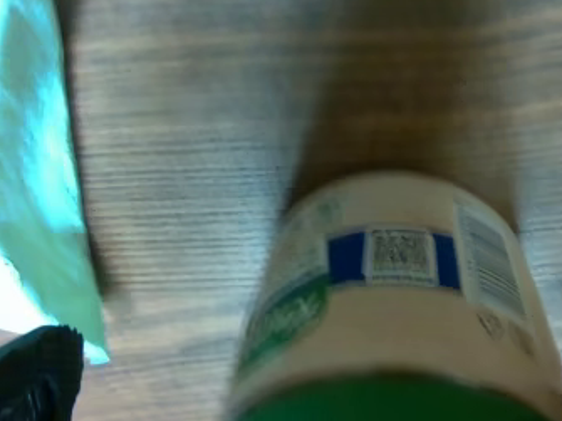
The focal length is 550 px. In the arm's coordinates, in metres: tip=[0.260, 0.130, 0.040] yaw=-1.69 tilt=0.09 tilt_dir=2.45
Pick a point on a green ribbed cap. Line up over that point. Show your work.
Green ribbed cap: pixel (381, 418)
Spot straight below the gripper: (350, 200)
Error right in the picture ~ 0.007 m
Error up in the picture ~ 0.010 m, ignoring height (the point only appears below the landing spot because of the viewpoint)
Picture right, in the arm's axes = (cos(yaw), sin(yaw)) = (cos(-1.69), sin(-1.69)) = (-0.119, -0.993)
Picture up, in the arm's axes = (-sin(yaw), cos(yaw)) = (0.993, -0.119)
Move = error right * picture right + error up * picture up = 0.007 * (-0.119, -0.993) + 0.010 * (0.993, -0.119) = (0.009, -0.008) m
New position = tip + move = (0.260, 0.130) + (0.009, -0.008) = (0.269, 0.122) m
Distance to move = sqrt(0.009**2 + (-0.008)**2) = 0.012 m
Lined up before moving (within 0.02 m)? 0.012 < 0.02, so yes
